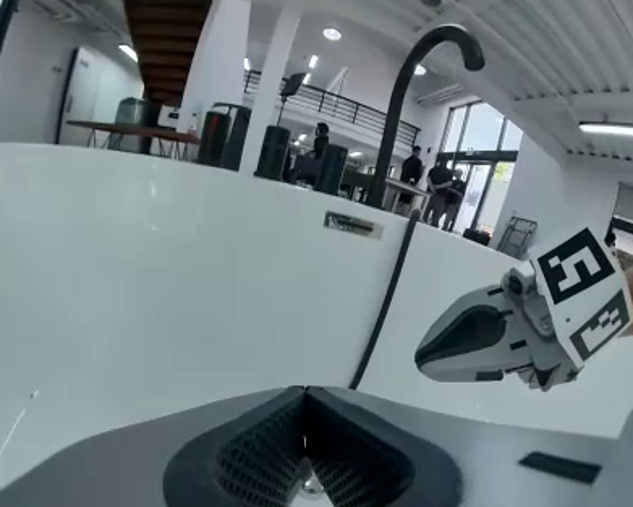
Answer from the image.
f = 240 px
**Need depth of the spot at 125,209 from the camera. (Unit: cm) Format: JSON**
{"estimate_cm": 33}

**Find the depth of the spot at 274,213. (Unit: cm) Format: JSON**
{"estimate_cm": 39}

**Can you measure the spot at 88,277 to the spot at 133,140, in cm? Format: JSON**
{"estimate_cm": 422}

